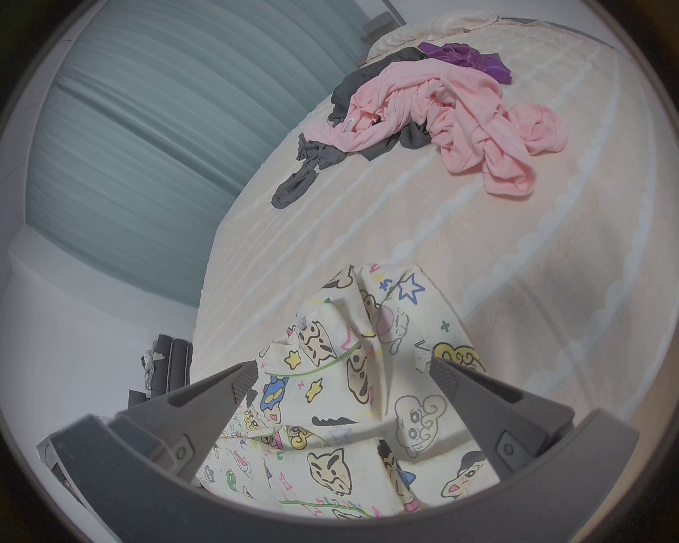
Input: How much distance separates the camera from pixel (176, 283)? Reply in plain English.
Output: The distance between the lens and pixel (176, 283) is 1635 mm.
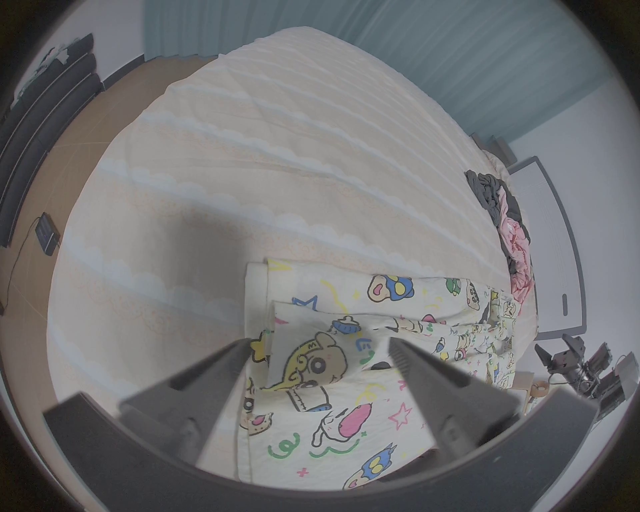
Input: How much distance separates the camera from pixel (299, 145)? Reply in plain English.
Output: The distance between the lens and pixel (299, 145) is 167 mm.
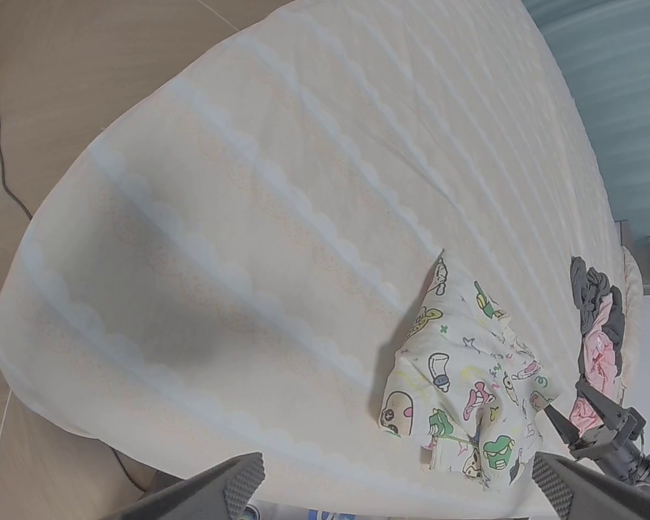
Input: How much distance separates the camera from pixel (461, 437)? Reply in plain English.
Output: The distance between the lens and pixel (461, 437) is 245 mm.
